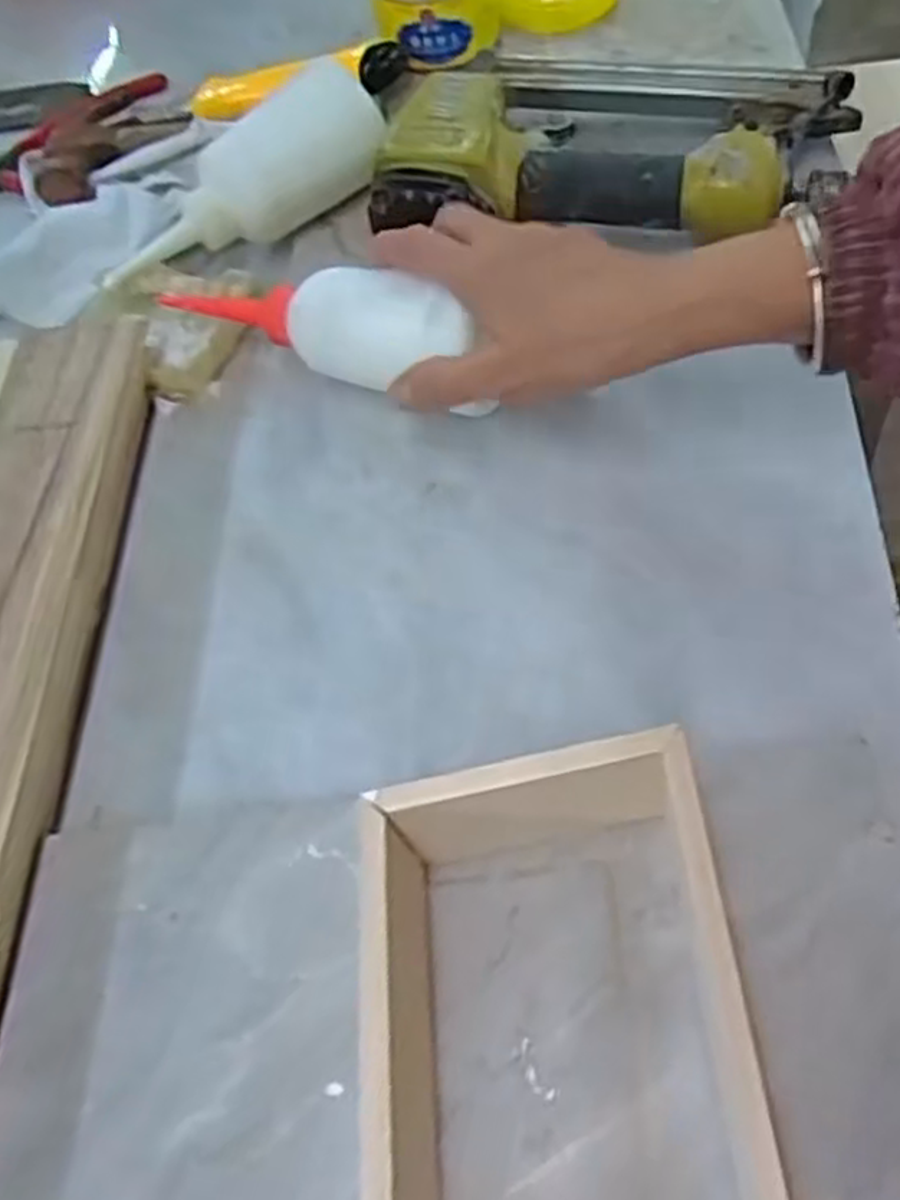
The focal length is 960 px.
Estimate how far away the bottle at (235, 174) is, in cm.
50.0
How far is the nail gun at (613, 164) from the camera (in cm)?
49.7
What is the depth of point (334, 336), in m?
0.425
